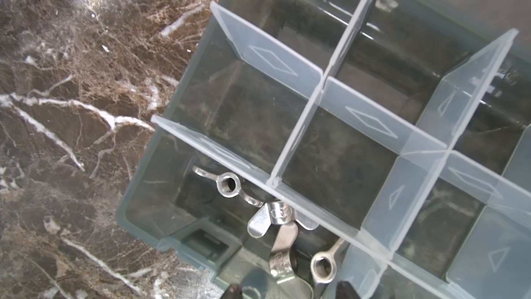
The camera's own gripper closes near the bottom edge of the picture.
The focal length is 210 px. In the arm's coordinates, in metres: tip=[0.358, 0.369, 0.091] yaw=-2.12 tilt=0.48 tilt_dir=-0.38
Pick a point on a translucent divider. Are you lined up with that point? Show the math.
Translucent divider: at (448, 112)
Spot straight below the gripper: (295, 245)
Offset right in the image ~ 0.092 m
Offset up in the image ~ 0.084 m
Image right, in the arm's axes = (cos(yaw), sin(yaw)) = (cos(-2.12), sin(-2.12)) = (-0.522, -0.853)
Image up, in the arm's axes = (-sin(yaw), cos(yaw)) = (0.853, -0.522)
Move = offset right * image right + offset up * image up = 0.092 * (-0.522, -0.853) + 0.084 * (0.853, -0.522) = (0.024, -0.122) m
Goal = tip + move = (0.358, 0.369) + (0.024, -0.122) = (0.382, 0.247) m
Distance to move = sqrt(0.024**2 + (-0.122)**2) = 0.124 m
Lined up (within 0.02 m)? 0.124 >= 0.02, so no
